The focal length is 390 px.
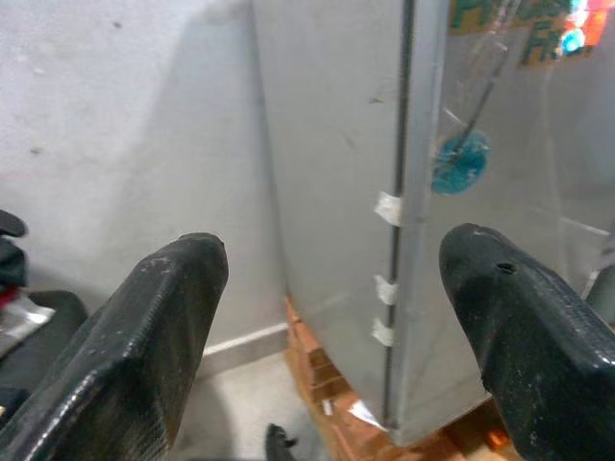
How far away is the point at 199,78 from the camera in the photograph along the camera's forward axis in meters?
0.729

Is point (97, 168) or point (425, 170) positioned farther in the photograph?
point (97, 168)

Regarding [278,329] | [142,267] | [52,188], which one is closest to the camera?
[142,267]

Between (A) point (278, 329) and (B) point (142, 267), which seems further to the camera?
(A) point (278, 329)

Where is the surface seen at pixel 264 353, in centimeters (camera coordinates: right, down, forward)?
(-12.5, 34.4, 108.0)

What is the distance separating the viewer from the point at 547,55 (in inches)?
14.84

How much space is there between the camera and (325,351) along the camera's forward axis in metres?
0.852

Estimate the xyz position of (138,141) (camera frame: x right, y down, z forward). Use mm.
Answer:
(-324, -168, 737)

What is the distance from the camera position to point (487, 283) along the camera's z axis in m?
0.076

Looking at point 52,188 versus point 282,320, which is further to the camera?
point 282,320

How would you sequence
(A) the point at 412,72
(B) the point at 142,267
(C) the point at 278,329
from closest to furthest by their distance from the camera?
1. (B) the point at 142,267
2. (A) the point at 412,72
3. (C) the point at 278,329

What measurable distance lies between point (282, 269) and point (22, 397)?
587 millimetres

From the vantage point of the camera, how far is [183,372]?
0.240ft

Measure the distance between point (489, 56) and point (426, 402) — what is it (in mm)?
512

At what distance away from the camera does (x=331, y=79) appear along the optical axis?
0.477 m

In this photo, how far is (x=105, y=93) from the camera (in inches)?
26.85

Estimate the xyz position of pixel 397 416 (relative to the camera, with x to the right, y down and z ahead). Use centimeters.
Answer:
(13.9, 29.6, 61.6)

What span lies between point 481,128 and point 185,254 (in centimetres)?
37.6

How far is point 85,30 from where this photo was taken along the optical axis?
0.633 m

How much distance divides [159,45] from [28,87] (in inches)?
8.79

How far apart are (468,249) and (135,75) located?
746 millimetres

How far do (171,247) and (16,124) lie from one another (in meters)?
0.755

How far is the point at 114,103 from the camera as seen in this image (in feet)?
2.277
